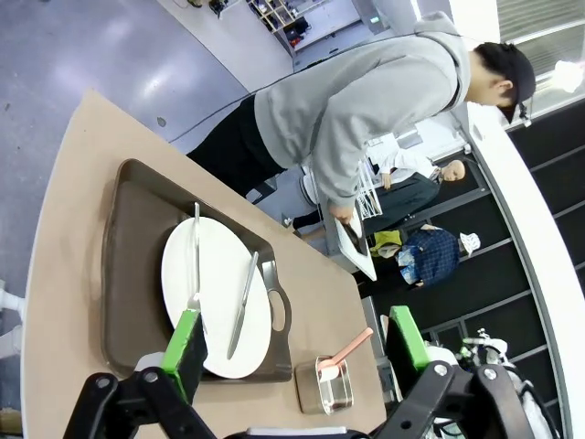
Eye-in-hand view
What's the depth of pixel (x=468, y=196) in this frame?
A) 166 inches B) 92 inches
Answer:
A
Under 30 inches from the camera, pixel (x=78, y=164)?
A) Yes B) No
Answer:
A
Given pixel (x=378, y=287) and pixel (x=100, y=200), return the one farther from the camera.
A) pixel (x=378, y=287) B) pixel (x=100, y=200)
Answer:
A
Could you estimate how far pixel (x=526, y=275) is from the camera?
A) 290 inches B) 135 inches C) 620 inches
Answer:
B
